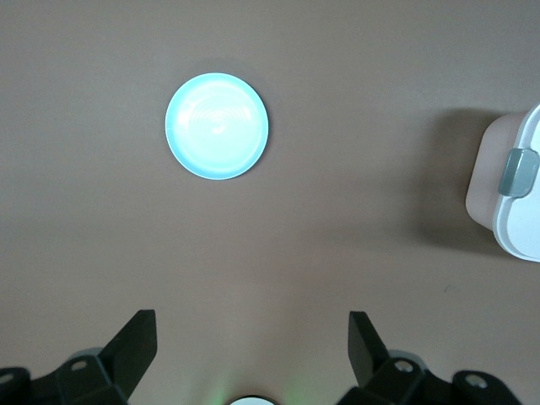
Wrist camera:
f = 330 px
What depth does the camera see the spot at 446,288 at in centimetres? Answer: Maybe 63.6 centimeters.
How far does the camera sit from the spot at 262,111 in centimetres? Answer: I'd estimate 57.1 centimeters.
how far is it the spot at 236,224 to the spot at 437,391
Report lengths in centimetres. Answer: That's roughly 54.3 centimeters.
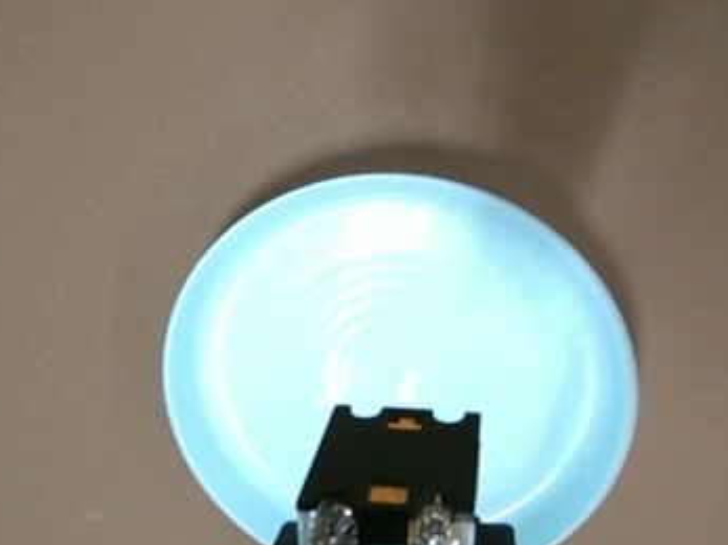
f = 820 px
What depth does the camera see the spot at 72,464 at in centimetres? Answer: Maybe 37.2 centimeters.
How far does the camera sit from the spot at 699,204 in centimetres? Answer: I'd estimate 28.8 centimeters.
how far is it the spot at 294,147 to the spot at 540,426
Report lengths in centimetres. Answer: That's roughly 14.6 centimeters.
